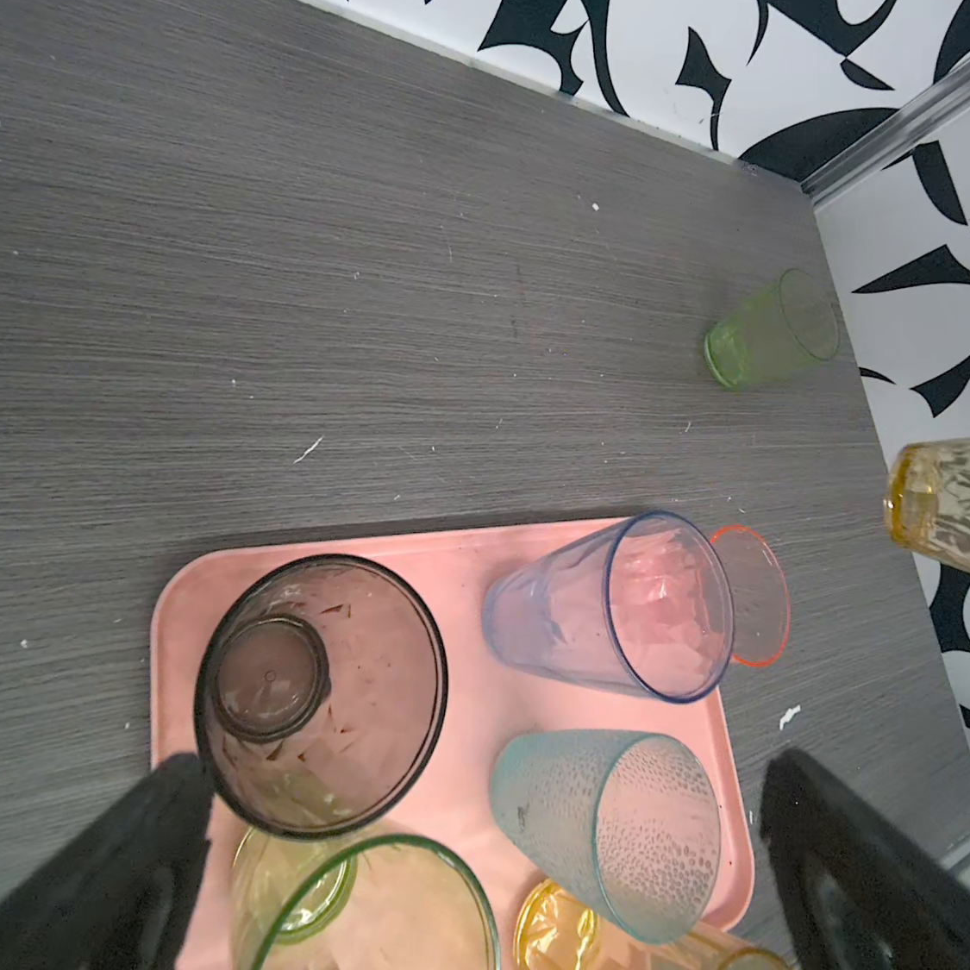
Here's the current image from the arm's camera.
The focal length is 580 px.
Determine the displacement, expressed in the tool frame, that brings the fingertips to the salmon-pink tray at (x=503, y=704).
0.017m right, 0.209m down and 0.202m forward
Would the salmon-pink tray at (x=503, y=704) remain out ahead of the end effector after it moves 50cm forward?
no
